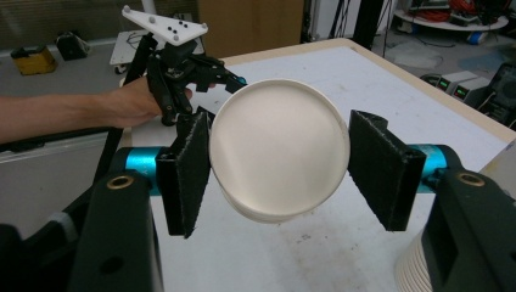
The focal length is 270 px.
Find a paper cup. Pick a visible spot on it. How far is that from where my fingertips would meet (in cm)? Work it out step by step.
Where the fingertips would meet: pixel (278, 161), depth: about 11.2 cm
Paper cup: pixel (280, 138), depth: about 10.5 cm
Forward = object depth - fingertip depth = 10.5 - 11.2 = -0.7 cm
Right of the fingertips: about 0.0 cm
Down from the fingertips: about -1.0 cm
Total distance = sqrt(forward^2 + right^2 + down^2) = sqrt((-0.7)^2 + 0.0^2 + (-1.0)^2) = 1.2 cm
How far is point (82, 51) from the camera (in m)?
2.19
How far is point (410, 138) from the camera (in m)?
0.39
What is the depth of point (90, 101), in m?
0.35
